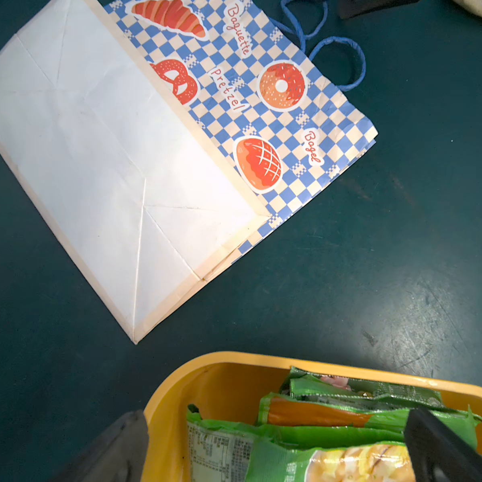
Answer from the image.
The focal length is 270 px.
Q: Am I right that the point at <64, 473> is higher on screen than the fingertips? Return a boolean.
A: False.
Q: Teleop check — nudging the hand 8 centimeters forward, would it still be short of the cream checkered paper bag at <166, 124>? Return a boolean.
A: True
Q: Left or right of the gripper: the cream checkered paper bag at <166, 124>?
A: Left.
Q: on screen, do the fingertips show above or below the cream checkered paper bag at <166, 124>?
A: Below.
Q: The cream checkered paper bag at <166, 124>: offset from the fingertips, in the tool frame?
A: 9.3 centimeters left, then 7.7 centimeters up, then 18.1 centimeters forward.
